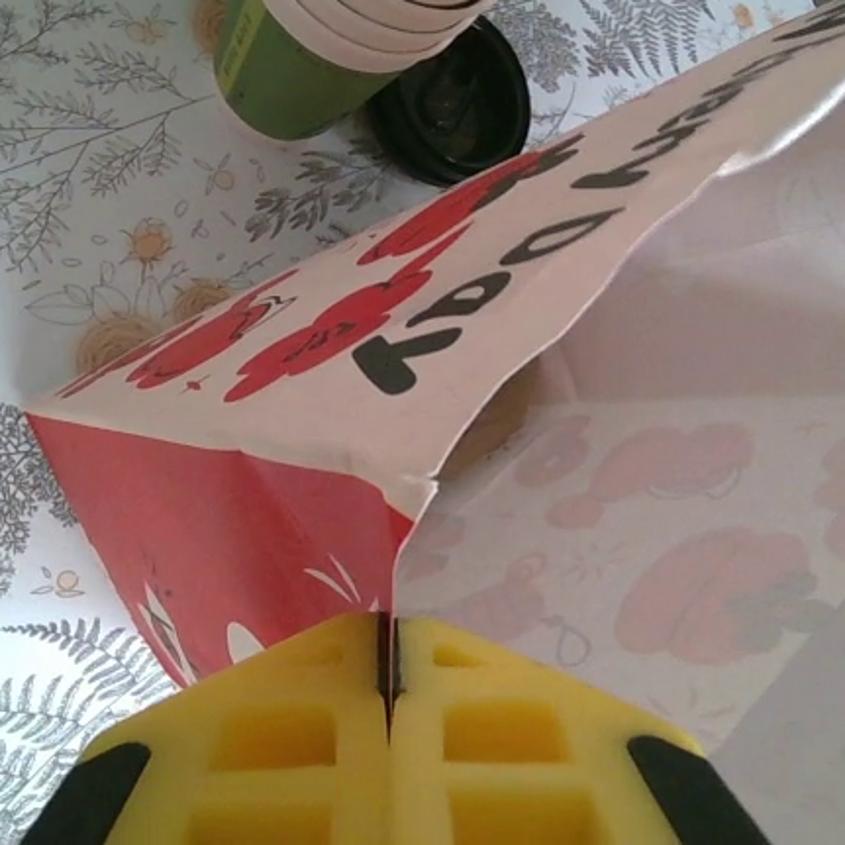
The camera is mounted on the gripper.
How deep is the black lid seen at (451, 118) relative to the fingertips, in the gripper's pointing direction? -> 0.350 m
The paper bag seen at (765, 373), relative to the gripper: left side or right side? -> right
which way to nudge the arm for the black lid seen at (451, 118), left or right -> right
In the wrist cam view, is the black lid seen at (451, 118) up or down from where the gripper points, and by how much? -> 0.019 m up
